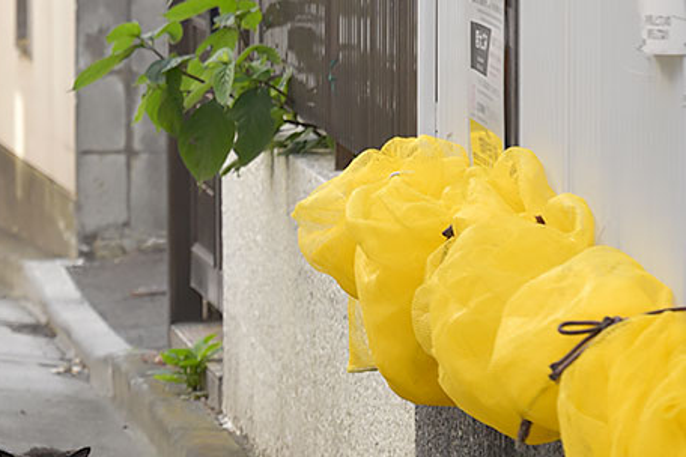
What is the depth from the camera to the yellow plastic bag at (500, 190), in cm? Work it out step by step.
Edge pixels: (465, 194), (556, 194)
Physical span parallel to the image plane ≈ 18.3 cm
Span in pixels = 556 - 465 = 91 px
Focal length ≈ 4210 px
Depth = focal length · physical span / span in pixels = 4210 · 18.3 / 91 = 846.6 cm
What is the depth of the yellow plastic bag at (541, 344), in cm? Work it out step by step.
Edge pixels: (631, 256), (503, 406)
Physical span parallel to the image plane ≈ 32.8 cm
Span in pixels = √((631 - 503)² + (406 - 256)²) = 197 px
Depth = focal length · physical span / span in pixels = 4210 · 32.8 / 197 = 701.0 cm
